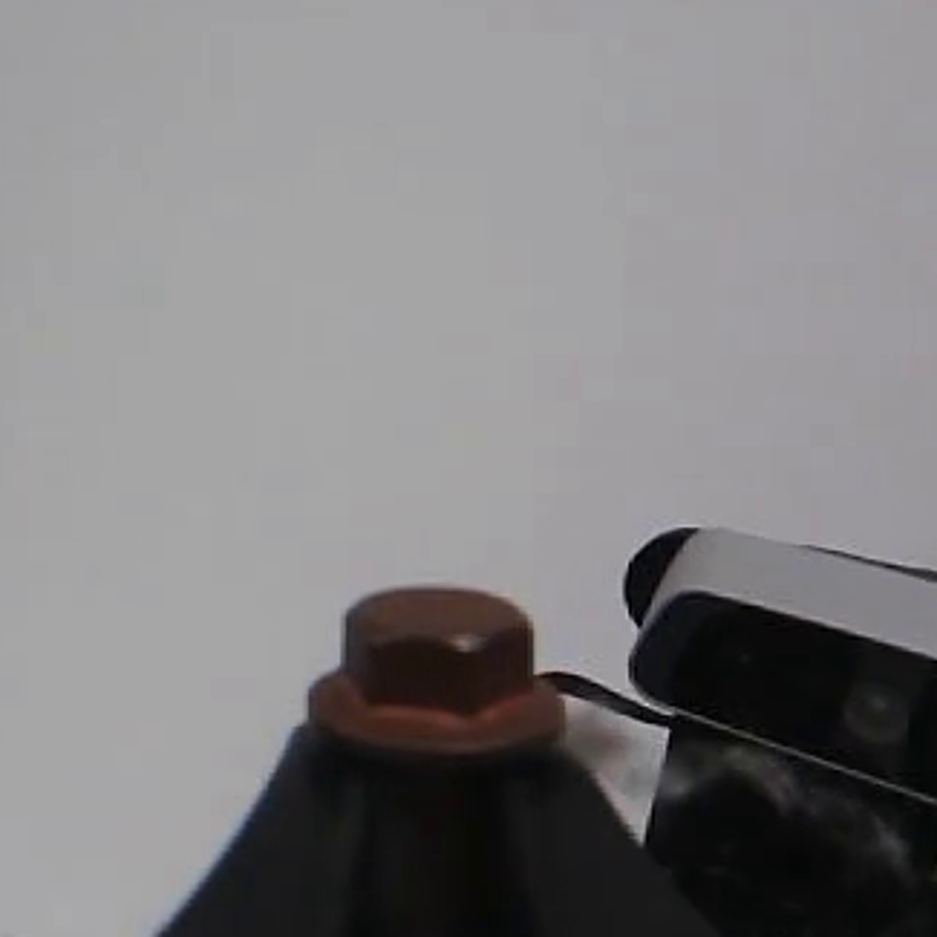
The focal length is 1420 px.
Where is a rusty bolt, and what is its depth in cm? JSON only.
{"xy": [436, 678], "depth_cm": 10.6}
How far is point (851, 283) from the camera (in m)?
0.576
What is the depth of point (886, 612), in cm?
21.1
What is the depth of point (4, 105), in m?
0.625
